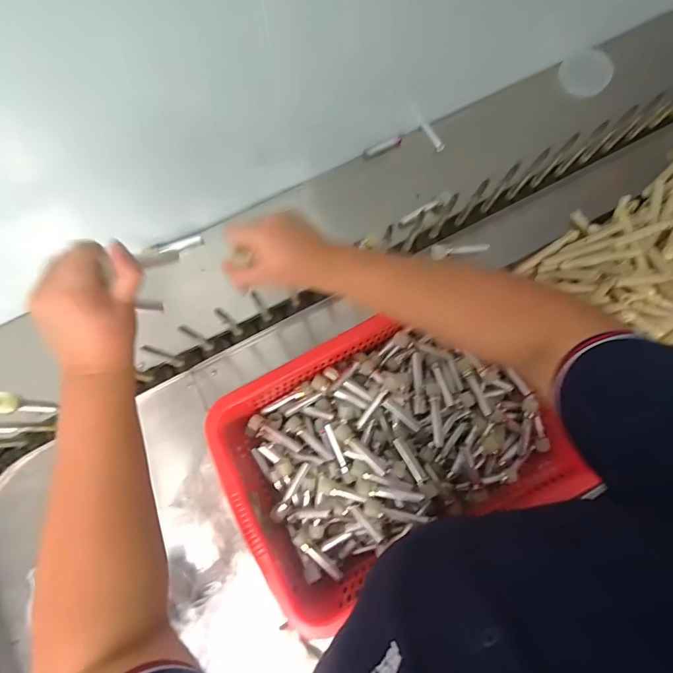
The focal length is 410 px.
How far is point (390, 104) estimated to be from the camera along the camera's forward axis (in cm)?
73.8

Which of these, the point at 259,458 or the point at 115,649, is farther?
the point at 259,458

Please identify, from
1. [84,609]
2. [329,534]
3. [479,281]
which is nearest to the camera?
[84,609]

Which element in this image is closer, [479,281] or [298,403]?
[479,281]

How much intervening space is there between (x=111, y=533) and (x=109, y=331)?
16.2 centimetres

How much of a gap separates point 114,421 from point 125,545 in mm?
100

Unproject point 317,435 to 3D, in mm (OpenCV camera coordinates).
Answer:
(-32, 165, 677)

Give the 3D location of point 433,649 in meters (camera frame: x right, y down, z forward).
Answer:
(0.055, 0.178, 0.232)

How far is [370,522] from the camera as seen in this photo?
60.1 cm

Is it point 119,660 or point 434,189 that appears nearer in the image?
point 119,660

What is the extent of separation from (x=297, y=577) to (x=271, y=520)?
0.086 m

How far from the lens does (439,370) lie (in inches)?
26.39

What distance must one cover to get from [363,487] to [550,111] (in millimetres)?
740

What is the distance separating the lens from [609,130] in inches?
23.63

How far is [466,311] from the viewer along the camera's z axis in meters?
0.400

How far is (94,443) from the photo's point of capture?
1.073 ft

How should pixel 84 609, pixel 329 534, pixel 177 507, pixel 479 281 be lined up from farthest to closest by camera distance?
1. pixel 329 534
2. pixel 177 507
3. pixel 479 281
4. pixel 84 609

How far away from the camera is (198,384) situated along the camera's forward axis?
2.102 ft

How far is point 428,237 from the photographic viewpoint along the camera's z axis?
0.676 m

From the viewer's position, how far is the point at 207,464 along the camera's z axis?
610mm

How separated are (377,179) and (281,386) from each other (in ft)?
1.302

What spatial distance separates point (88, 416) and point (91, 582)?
125 millimetres

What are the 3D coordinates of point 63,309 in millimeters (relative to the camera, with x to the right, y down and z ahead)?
(-207, -20, 309)
